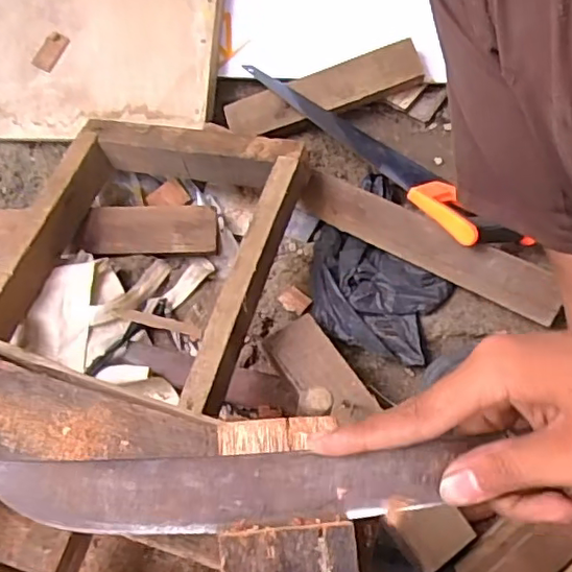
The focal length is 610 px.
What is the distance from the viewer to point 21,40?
0.865 m

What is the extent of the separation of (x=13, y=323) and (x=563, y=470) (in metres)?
0.641

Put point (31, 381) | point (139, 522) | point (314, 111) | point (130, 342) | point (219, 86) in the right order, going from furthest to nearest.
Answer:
point (219, 86) > point (314, 111) > point (130, 342) > point (31, 381) > point (139, 522)

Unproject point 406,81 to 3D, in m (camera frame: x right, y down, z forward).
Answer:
(0.162, -0.274, 0.822)

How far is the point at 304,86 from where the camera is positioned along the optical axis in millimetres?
841

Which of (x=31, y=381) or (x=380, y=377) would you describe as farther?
(x=380, y=377)

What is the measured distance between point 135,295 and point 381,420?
51.8cm

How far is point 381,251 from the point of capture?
751 mm

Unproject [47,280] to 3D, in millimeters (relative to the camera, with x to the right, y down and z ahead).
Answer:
(-286, -7, 735)

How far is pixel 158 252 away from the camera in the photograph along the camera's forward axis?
797 mm

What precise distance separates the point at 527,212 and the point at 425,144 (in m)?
0.394

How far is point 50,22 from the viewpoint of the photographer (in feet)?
2.829

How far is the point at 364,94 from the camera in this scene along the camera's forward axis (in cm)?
82.1

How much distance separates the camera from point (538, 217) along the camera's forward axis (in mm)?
474

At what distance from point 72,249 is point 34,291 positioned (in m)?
0.077

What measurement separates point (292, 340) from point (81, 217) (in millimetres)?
320

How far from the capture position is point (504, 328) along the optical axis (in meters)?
0.733

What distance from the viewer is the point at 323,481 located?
0.273 meters

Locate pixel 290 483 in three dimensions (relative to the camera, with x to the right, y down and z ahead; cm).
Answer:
(0.2, 8.8, 27.1)

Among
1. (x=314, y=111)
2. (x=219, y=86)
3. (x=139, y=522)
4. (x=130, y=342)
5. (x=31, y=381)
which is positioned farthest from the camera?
(x=219, y=86)

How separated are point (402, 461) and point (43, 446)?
18.1cm

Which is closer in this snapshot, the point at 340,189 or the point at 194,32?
the point at 340,189
